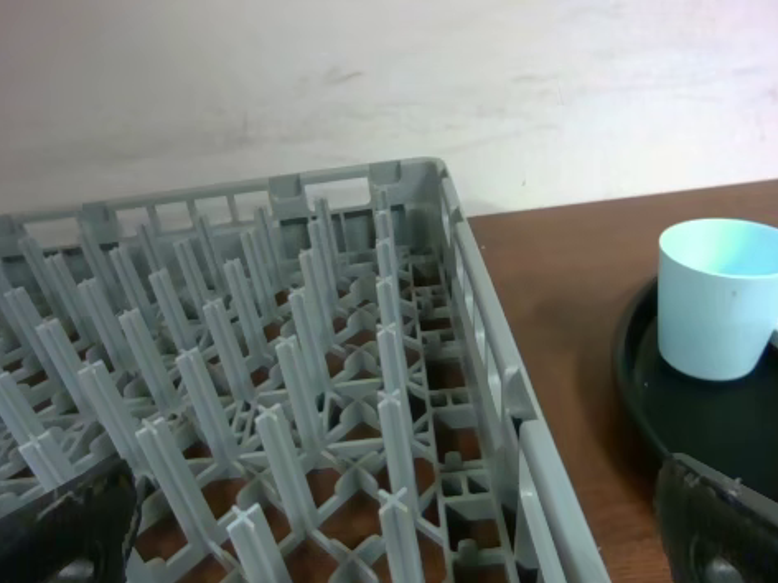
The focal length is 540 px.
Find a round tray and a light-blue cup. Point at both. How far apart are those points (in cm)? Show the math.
Round tray: at (726, 422), depth ≈ 31.0 cm
Light-blue cup: at (731, 261), depth ≈ 34.3 cm
Offset across the image ≈ 9.9 cm
Depth offset = 34.3 - 31.0 = 3.3 cm
Straight-line distance = √(offset across the image² + depth offset²) = √(9.9² + 3.3²) = 10.4 cm
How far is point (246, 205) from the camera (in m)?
0.528
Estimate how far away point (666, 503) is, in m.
0.092
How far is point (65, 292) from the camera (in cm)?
45.2
